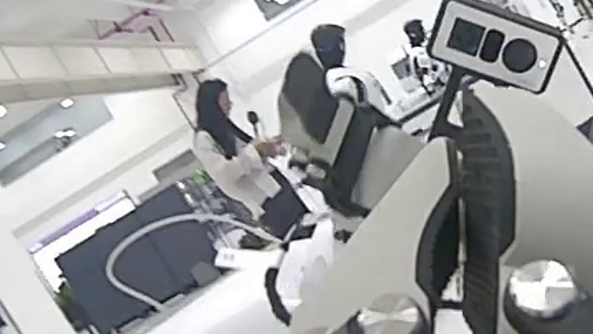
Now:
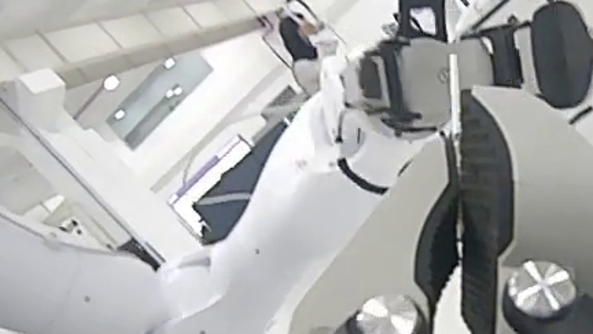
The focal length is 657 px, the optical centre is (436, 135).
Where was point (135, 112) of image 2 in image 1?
[16, 146]
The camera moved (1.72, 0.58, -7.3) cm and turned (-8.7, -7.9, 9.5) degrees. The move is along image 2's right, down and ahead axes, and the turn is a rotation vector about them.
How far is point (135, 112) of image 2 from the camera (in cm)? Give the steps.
Match in image 1: (16, 146)
Lens distortion: too large to triangulate
Estimated depth ≈ 593.3 cm
